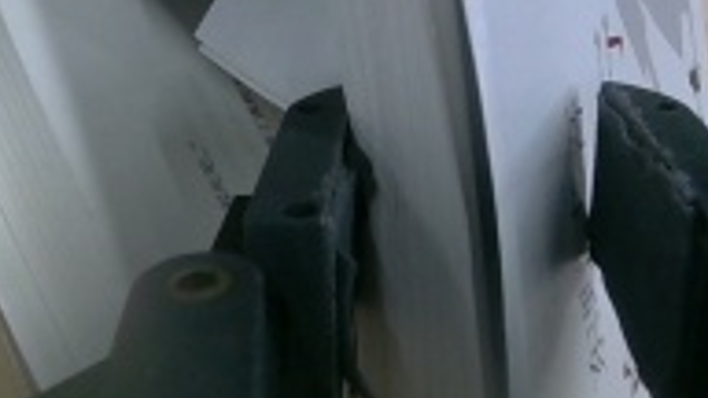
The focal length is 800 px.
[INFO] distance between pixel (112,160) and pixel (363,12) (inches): 2.4
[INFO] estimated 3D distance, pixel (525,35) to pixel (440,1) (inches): 0.5
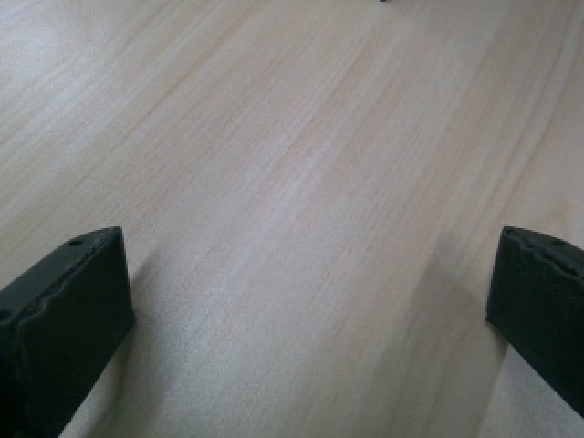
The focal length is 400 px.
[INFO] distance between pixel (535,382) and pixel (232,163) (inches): 3.8
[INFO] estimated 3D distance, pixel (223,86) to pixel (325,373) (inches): 3.8
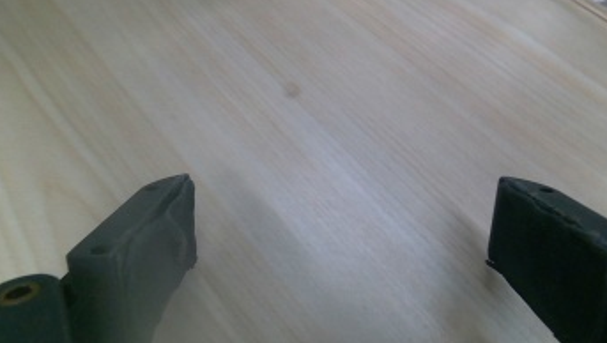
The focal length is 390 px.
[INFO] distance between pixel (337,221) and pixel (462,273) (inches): 1.5
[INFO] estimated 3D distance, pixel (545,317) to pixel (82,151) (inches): 5.3
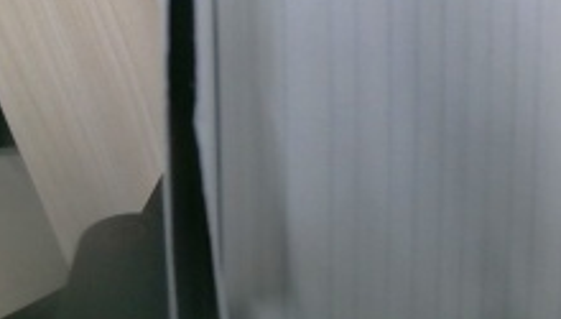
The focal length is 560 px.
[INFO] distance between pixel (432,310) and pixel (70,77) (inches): 8.8
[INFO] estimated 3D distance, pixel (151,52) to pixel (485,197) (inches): 8.3
